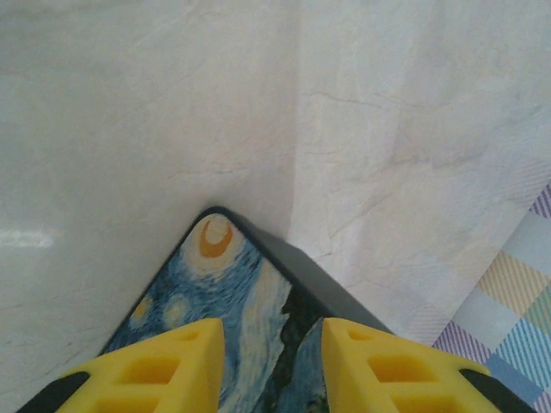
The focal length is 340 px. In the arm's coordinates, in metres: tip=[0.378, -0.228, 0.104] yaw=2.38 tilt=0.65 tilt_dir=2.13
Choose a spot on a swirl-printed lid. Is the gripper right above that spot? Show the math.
Swirl-printed lid: at (215, 284)
Where the gripper would land: (158, 200)
Error right in the picture ≈ 0.006 m
Error up in the picture ≈ -0.025 m
Picture right, in the arm's axes = (cos(yaw), sin(yaw)) = (cos(2.38), sin(2.38)) = (-0.724, 0.690)
Picture up, in the arm's axes = (-sin(yaw), cos(yaw)) = (-0.690, -0.724)
Move = error right × picture right + error up × picture up = 0.006 × (-0.724, 0.690) + (-0.025) × (-0.690, -0.724) = (0.013, 0.022) m
Target = tip + move = (0.378, -0.228) + (0.013, 0.022) = (0.391, -0.206) m
Length of the move = √(0.013² + 0.022²) = 0.026 m
Lined up (within 0.02 m)? 0.026 ≥ 0.02, so no
